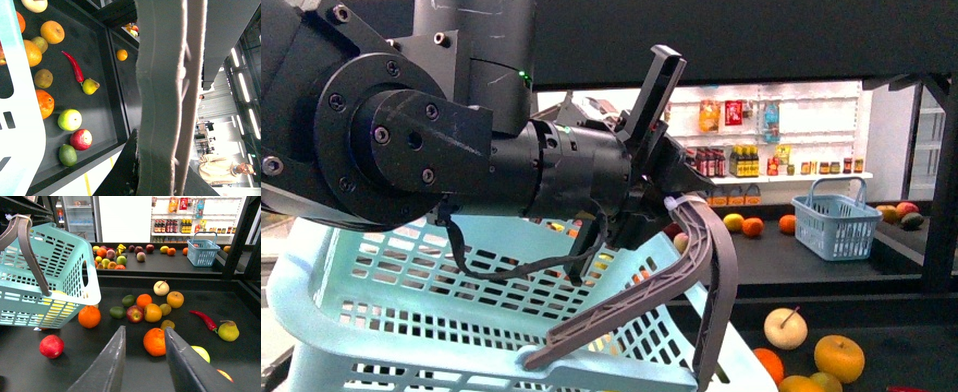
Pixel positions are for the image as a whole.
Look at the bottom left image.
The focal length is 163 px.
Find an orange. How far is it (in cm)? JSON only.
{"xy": [155, 341], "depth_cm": 56.2}
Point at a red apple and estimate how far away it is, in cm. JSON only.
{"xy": [135, 314], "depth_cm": 72.1}
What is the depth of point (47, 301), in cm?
35.8
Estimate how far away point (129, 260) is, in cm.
158.8
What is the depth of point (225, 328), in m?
0.65
